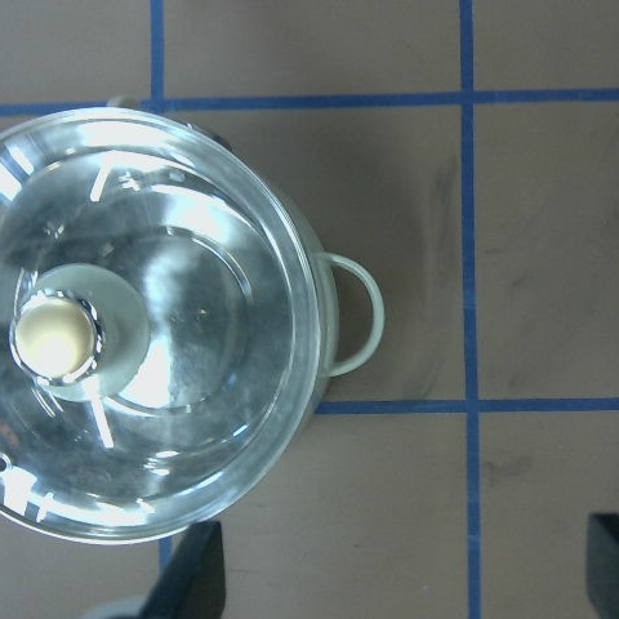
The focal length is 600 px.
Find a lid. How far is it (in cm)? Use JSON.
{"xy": [130, 338], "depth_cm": 29.6}
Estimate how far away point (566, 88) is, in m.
0.457
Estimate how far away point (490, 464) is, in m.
0.465
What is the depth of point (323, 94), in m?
0.461
